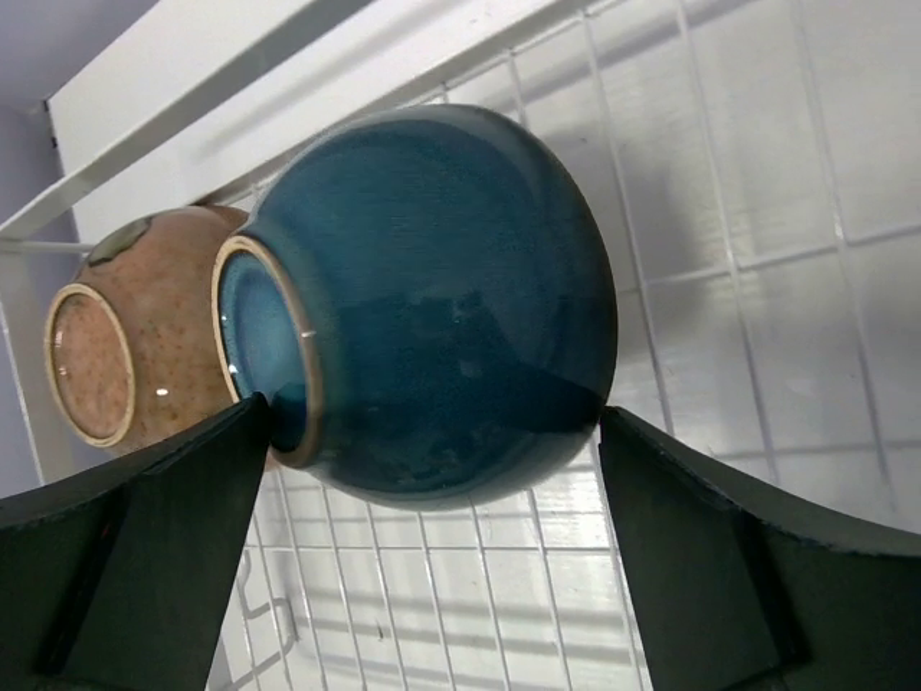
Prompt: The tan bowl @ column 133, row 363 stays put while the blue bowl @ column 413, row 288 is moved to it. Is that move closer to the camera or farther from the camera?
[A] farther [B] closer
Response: A

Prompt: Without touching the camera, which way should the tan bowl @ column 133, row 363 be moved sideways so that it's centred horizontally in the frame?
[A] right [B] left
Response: A

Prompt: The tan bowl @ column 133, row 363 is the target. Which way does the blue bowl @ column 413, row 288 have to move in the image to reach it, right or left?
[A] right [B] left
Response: B

